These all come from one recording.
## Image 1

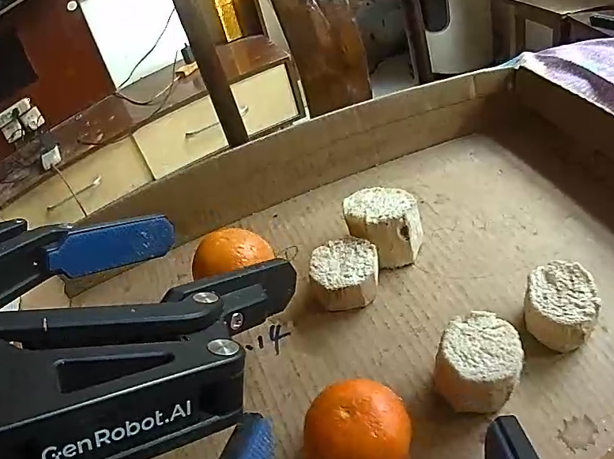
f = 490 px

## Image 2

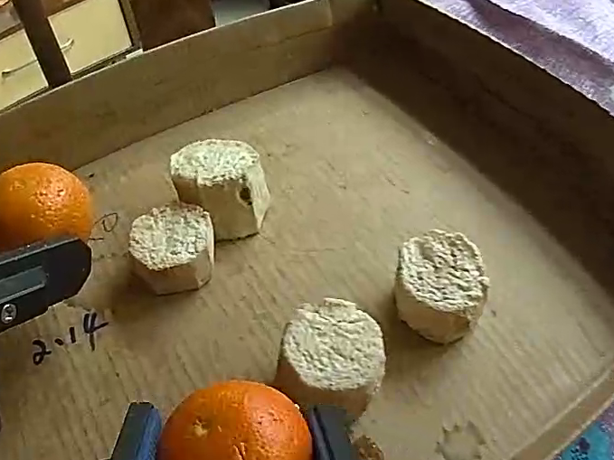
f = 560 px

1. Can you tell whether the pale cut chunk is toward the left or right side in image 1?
Right.
